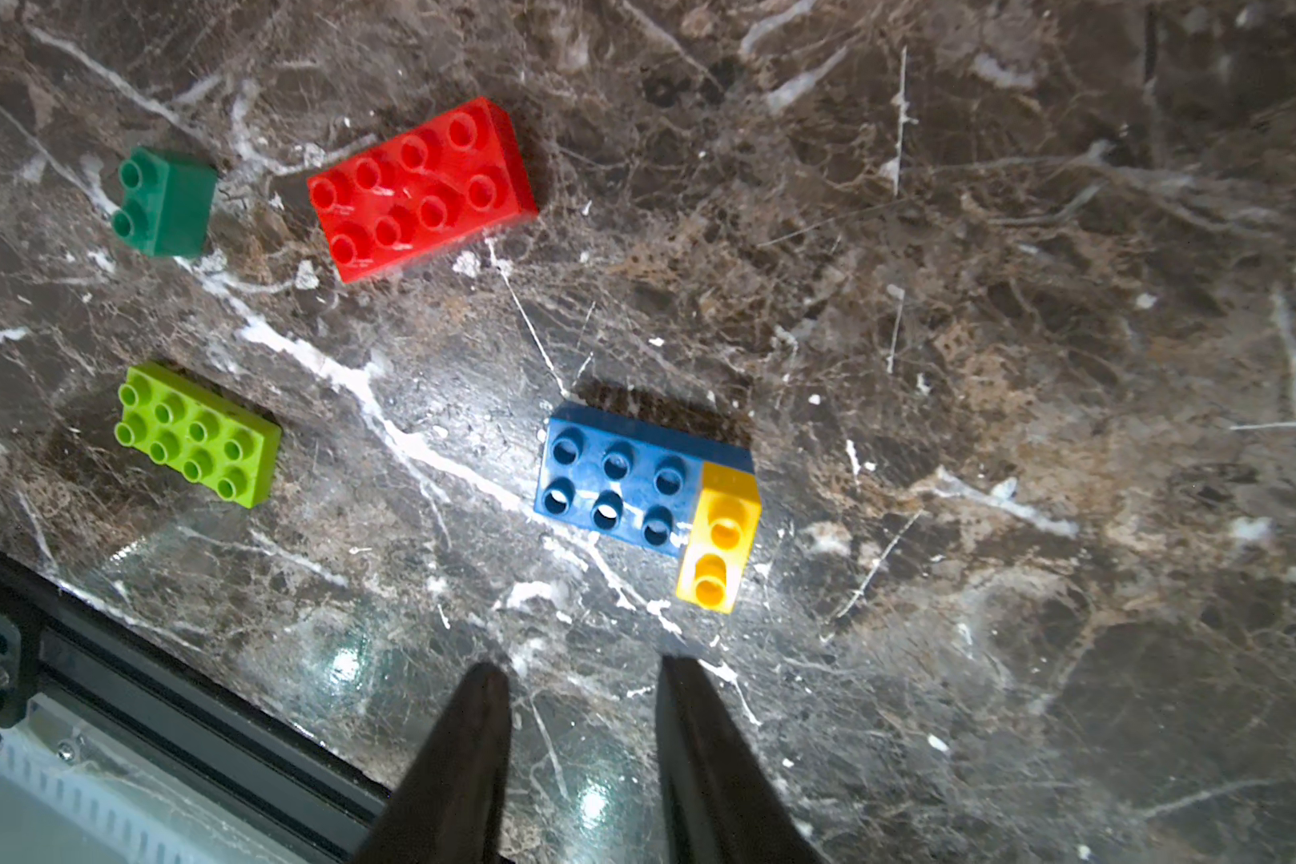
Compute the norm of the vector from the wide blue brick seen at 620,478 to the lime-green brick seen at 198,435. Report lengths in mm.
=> 167 mm
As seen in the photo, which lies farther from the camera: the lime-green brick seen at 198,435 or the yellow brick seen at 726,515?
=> The lime-green brick
